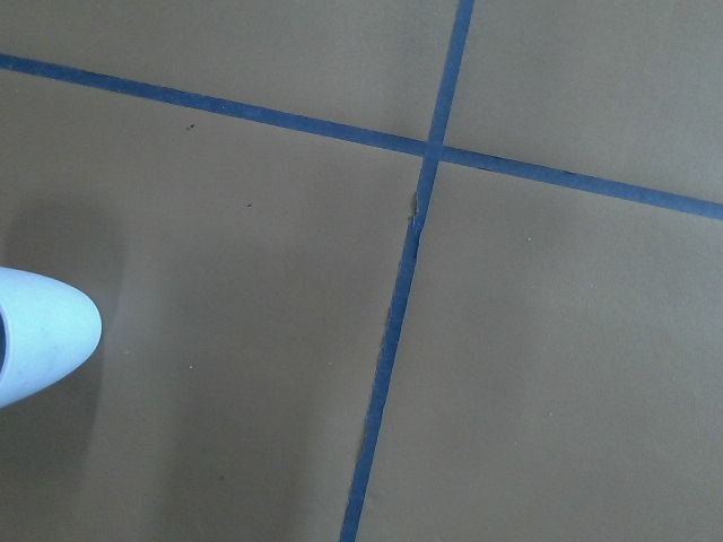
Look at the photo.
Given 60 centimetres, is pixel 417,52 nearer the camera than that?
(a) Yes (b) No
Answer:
a
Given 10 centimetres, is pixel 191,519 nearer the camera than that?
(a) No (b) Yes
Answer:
a
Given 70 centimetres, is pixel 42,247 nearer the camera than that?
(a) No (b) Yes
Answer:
b
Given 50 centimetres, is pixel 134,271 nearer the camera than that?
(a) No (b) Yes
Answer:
b
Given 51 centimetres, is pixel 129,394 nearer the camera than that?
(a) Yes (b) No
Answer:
a
